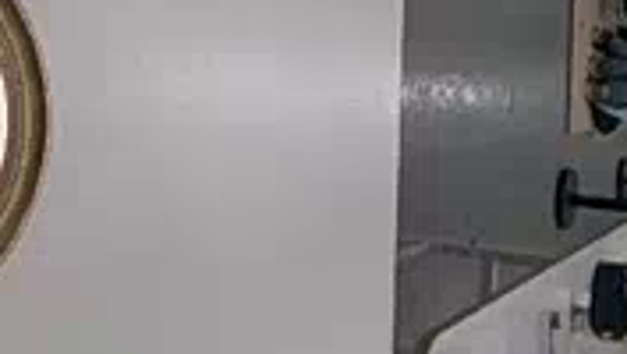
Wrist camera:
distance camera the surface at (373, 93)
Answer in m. Maybe 0.359 m.
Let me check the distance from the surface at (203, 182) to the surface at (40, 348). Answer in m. Close to 0.077 m.
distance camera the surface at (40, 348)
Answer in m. It's 0.201 m away.
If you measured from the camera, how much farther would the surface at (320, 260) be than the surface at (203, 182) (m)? Depth difference is 0.069 m.
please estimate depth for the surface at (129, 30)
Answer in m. Estimated at 0.222 m.
